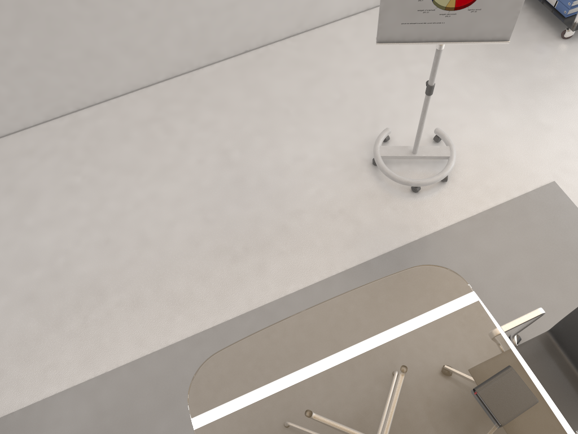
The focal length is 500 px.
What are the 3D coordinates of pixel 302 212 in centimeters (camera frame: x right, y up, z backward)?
(9, 3, -331)

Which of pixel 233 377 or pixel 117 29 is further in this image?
pixel 117 29

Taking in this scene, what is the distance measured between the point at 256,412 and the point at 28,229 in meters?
2.26

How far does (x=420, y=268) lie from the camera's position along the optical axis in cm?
228

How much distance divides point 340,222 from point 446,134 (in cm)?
97

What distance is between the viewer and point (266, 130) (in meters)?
3.69

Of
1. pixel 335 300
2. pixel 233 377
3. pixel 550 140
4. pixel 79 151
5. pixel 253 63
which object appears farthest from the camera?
pixel 253 63

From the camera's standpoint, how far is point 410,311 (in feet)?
7.16

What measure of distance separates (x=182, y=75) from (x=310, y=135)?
48.4 inches

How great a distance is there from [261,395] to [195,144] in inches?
83.9

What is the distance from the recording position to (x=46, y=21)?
3271 millimetres

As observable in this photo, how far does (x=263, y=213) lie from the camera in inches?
131

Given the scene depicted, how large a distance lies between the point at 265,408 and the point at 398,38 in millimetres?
1881

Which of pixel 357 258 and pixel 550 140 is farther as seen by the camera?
pixel 550 140

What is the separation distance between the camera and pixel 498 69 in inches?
151

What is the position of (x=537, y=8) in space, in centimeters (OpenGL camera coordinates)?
(206, 173, -415)

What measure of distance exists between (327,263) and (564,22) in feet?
8.84

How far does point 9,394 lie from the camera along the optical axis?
285 cm

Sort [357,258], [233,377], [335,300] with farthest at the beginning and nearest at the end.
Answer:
[357,258]
[335,300]
[233,377]

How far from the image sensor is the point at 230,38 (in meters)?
3.96

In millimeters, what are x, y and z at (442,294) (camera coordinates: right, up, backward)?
(679, -342, -2209)

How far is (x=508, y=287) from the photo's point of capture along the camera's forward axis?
9.68ft

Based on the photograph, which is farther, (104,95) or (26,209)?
(104,95)
